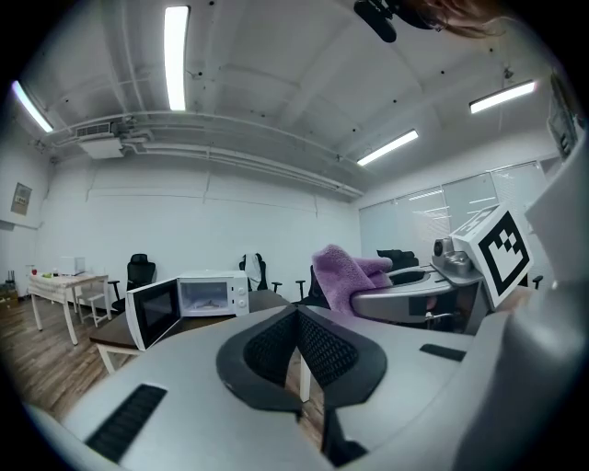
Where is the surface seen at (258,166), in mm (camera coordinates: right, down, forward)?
(-673, -1306, 2357)

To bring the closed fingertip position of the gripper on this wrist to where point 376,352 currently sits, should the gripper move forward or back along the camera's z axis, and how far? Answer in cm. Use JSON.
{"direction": "back", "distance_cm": 5.7}

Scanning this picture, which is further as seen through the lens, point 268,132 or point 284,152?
point 284,152

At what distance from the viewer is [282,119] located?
2.296 metres

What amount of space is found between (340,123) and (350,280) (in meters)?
3.419

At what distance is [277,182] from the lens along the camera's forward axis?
9.716ft

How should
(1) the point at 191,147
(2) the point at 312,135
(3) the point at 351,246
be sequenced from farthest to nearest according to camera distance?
1. (3) the point at 351,246
2. (2) the point at 312,135
3. (1) the point at 191,147

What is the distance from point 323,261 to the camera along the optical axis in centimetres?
15.3

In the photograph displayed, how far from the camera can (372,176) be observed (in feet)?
10.881

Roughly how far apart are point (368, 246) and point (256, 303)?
3.308 m

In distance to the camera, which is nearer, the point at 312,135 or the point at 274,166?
the point at 274,166

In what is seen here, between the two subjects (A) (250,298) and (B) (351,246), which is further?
(B) (351,246)

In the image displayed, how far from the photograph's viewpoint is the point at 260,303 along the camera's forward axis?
105.9 cm

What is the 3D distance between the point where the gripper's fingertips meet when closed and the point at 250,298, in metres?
1.230

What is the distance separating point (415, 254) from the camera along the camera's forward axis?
2.401 m

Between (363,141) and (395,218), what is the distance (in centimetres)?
187.5

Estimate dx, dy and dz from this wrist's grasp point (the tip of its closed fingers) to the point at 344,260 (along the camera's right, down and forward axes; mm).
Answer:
(47, -28, 38)

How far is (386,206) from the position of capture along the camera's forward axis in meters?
2.998

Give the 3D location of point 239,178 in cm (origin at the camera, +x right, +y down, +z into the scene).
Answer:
(-110.9, -120.8, 257.6)

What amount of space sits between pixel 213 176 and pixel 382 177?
390.2 cm

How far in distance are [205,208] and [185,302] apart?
2.000 meters

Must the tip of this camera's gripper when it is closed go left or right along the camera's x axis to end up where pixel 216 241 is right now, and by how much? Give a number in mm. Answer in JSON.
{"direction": "left", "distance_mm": 1383}

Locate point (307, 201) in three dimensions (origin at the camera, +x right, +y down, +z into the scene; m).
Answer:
(0.314, -0.886, 3.273)

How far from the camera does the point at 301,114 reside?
2.218 metres

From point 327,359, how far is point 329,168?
397.7 centimetres

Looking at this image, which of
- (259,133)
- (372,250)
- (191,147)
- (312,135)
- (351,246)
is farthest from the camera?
(351,246)

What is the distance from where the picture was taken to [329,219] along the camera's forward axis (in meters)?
3.509
